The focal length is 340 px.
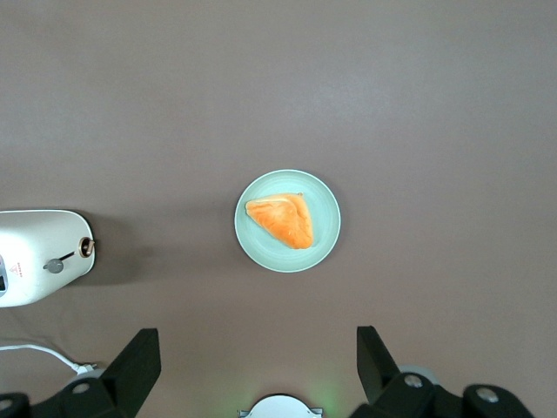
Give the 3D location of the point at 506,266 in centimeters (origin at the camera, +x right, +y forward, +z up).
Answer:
(45.2, 66.8, -11.4)

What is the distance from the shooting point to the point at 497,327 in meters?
0.694

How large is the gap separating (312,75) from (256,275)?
399mm

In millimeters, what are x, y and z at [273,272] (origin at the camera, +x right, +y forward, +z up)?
(-18, 677, -126)

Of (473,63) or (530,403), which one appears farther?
(530,403)

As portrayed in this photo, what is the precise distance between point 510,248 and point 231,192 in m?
0.564

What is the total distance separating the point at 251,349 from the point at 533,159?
675 millimetres

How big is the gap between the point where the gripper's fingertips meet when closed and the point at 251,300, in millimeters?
554

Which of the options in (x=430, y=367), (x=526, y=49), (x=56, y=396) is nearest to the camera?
(x=56, y=396)

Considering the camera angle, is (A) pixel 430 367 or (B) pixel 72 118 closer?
(B) pixel 72 118

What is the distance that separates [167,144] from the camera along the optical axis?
0.632m

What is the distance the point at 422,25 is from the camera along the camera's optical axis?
58.5 centimetres

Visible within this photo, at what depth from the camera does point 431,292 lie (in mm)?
681

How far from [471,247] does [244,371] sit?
53.8 cm

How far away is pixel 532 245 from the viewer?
2.162ft

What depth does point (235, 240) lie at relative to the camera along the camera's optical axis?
26.23 inches

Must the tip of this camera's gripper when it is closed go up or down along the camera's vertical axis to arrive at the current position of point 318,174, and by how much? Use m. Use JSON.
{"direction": "up", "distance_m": 0.120}

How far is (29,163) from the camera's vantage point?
643 mm

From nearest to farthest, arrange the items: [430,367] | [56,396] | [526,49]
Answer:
[56,396]
[526,49]
[430,367]

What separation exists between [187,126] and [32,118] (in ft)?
0.969

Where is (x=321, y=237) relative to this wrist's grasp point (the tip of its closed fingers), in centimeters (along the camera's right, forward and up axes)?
(8.6, 49.8, 0.0)

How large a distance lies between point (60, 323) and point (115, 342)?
122 mm

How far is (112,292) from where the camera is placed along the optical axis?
2.271 feet

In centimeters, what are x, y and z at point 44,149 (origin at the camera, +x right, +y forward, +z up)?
(-45.7, 63.8, 11.6)

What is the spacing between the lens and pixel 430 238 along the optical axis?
25.97 inches

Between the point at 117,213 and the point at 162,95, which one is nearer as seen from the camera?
the point at 162,95

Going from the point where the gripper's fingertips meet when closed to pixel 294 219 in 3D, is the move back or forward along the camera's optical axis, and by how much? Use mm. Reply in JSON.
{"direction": "forward", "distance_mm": 465}
